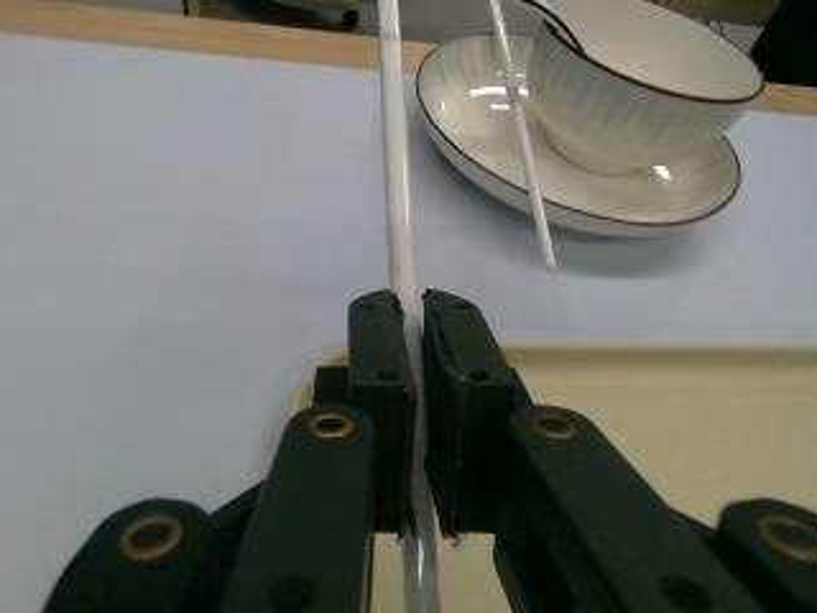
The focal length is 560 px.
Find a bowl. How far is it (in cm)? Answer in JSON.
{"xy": [639, 98], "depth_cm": 24.5}
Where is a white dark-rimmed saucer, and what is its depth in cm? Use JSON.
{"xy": [644, 203], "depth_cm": 29.5}
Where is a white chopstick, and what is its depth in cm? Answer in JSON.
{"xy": [417, 540], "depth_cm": 8.8}
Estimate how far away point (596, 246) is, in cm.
28.1
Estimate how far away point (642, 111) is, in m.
0.249
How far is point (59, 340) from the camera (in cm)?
20.0
